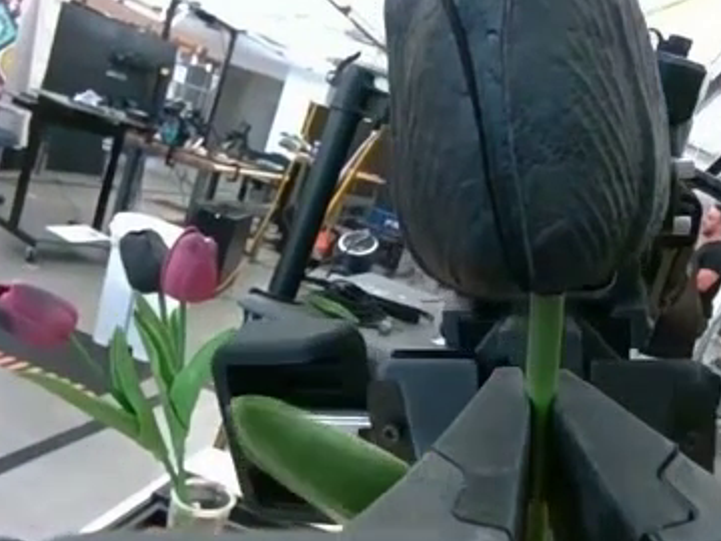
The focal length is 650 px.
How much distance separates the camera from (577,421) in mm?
80

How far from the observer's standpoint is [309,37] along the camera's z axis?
5.294 meters

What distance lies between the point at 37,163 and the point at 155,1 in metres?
1.616

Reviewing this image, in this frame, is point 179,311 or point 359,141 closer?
point 179,311

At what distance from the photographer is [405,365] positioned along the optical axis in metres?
0.175

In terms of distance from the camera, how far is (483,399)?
8.9 cm

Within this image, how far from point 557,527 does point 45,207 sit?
529.2 centimetres

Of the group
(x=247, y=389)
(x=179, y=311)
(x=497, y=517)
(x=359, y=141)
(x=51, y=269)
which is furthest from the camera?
(x=51, y=269)

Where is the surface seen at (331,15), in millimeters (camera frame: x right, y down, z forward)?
(-204, -1996, 5219)

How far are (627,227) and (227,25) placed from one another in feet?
18.578

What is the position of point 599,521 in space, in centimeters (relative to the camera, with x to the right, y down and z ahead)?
(2.6, 2.7, 6.6)

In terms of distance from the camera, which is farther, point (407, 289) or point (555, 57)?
point (407, 289)

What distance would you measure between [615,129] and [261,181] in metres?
5.333

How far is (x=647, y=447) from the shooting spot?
70 mm

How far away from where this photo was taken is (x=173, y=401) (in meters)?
0.465

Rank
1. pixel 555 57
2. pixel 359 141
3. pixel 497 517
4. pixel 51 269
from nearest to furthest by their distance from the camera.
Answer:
1. pixel 497 517
2. pixel 555 57
3. pixel 359 141
4. pixel 51 269

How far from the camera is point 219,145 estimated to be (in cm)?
537.4

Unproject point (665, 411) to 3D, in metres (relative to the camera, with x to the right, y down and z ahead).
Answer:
(0.072, 0.034, 0.144)

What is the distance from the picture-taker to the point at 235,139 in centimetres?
544.5

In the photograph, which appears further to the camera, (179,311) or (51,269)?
(51,269)

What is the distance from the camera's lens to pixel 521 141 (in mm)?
82

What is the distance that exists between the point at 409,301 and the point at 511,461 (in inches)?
46.20

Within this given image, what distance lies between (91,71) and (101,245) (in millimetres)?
1054
